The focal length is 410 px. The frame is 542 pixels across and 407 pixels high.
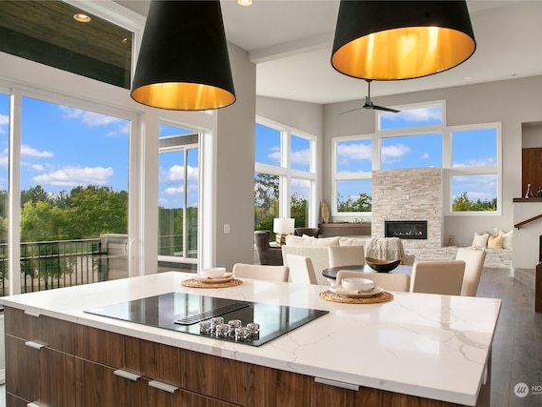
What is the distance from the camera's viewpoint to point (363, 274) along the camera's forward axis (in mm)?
2445

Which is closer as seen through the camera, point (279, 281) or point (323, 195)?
point (279, 281)

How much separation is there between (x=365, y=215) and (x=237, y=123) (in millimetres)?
6849

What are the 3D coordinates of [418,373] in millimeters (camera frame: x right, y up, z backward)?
(381, -438, -1057)

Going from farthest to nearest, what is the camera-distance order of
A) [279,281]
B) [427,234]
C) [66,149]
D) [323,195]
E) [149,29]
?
[323,195] → [427,234] → [66,149] → [279,281] → [149,29]

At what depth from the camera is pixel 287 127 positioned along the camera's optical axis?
412 inches

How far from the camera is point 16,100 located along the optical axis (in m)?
3.25

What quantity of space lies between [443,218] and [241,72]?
682cm

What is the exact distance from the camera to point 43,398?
6.13 ft

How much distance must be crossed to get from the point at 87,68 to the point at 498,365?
440cm

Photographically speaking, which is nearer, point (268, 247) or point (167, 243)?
point (167, 243)

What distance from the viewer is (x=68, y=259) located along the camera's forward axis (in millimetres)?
3632

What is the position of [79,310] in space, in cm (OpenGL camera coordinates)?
(-83, -46, -180)

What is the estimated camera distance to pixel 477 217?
9.86 m

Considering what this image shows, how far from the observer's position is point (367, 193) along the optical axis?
38.3 feet

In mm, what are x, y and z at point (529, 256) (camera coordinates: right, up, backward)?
(4802, -992, -7571)

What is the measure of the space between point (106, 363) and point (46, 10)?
3152 millimetres

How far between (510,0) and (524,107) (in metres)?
5.54

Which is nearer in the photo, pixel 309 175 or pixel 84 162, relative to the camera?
pixel 84 162

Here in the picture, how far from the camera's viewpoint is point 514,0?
183 inches

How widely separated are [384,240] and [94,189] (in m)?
4.42

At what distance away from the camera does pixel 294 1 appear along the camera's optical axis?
4.56 metres

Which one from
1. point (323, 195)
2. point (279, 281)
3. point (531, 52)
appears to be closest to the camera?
point (279, 281)
